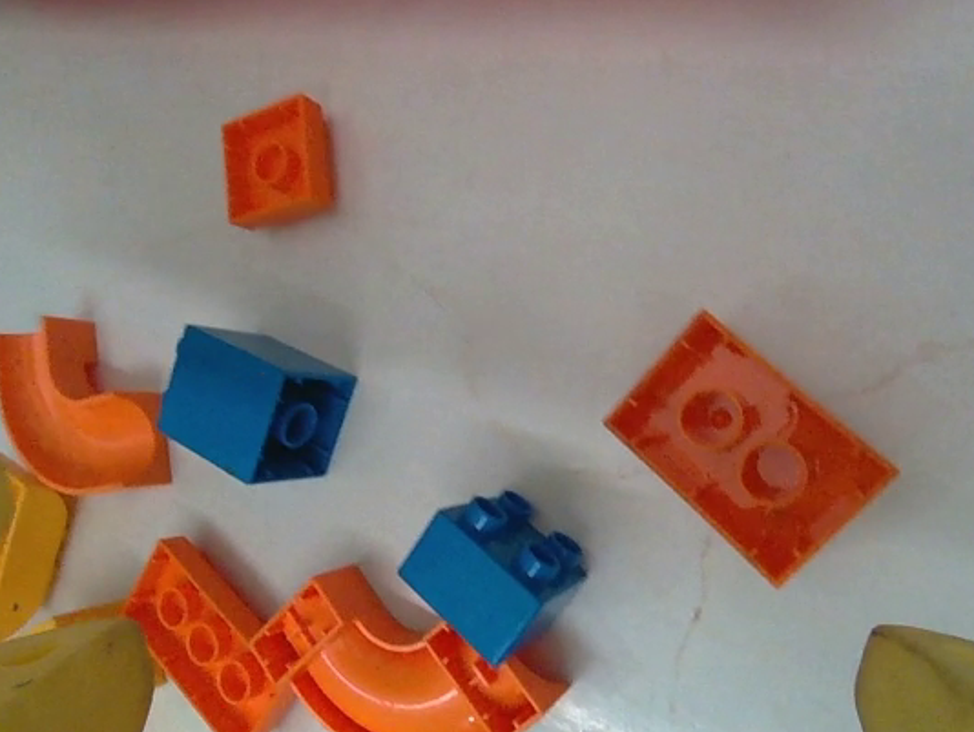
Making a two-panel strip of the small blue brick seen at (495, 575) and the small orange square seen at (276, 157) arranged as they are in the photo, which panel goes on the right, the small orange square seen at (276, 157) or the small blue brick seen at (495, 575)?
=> the small blue brick
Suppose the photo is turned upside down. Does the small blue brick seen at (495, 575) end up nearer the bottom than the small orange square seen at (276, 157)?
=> no
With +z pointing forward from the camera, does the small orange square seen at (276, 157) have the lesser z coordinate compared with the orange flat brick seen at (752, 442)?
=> no
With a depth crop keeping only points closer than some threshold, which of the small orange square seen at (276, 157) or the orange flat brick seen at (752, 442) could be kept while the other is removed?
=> the orange flat brick
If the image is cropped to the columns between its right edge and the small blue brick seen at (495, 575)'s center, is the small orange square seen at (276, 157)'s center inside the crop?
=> no
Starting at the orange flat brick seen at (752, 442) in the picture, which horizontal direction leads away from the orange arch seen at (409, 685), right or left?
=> right
